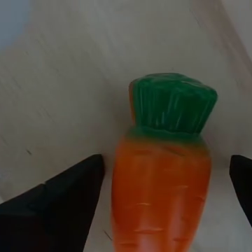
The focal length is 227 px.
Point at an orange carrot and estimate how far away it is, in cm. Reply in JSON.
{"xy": [163, 189], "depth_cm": 7.7}
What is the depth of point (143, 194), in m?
0.077
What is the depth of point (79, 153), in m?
0.100
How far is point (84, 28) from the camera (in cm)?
9.5
